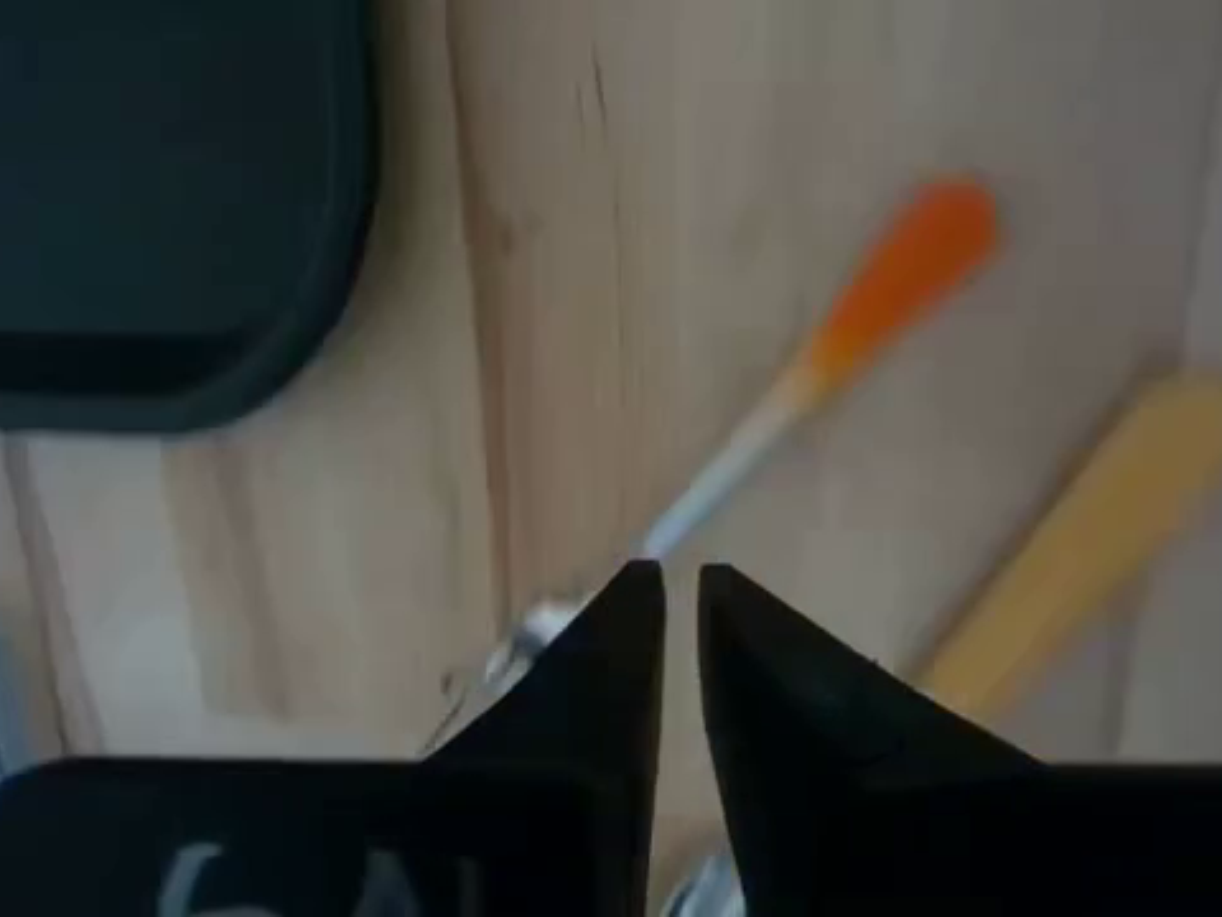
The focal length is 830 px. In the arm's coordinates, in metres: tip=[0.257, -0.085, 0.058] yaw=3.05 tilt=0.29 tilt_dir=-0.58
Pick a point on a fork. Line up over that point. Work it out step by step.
Fork: at (899, 268)
Going straight down, the gripper lands at: (746, 488)
Offset right in the picture ≈ 0.028 m
Offset up in the picture ≈ 0.046 m
Picture right, in the arm's axes = (cos(yaw), sin(yaw)) = (cos(3.05), sin(3.05)) = (-0.996, 0.091)
Picture up, in the arm's axes = (-sin(yaw), cos(yaw)) = (-0.091, -0.996)
Move = offset right * picture right + offset up * picture up = 0.028 * (-0.996, 0.091) + 0.046 * (-0.091, -0.996) = (-0.032, -0.043) m
Goal = tip + move = (0.257, -0.085) + (-0.032, -0.043) = (0.225, -0.128) m
Distance to move = sqrt((-0.032)^2 + (-0.043)^2) = 0.054 m
Lined up already (within 0.02 m)? 0.054 >= 0.02, so no
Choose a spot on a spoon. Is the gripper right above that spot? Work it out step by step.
Spoon: at (1093, 533)
Going straight down, the gripper lands at: (746, 488)
Offset right in the picture ≈ 0.067 m
Offset up in the picture ≈ -0.003 m
Picture right, in the arm's axes = (cos(yaw), sin(yaw)) = (cos(3.05), sin(3.05)) = (-0.996, 0.091)
Picture up, in the arm's axes = (-sin(yaw), cos(yaw)) = (-0.091, -0.996)
Move = offset right * picture right + offset up * picture up = 0.067 * (-0.996, 0.091) + (-0.003) * (-0.091, -0.996) = (-0.066, 0.009) m
Goal = tip + move = (0.257, -0.085) + (-0.066, 0.009) = (0.191, -0.076) m
Distance to move = sqrt((-0.066)^2 + 0.009^2) = 0.067 m
Lined up (within 0.02 m)? 0.067 >= 0.02, so no
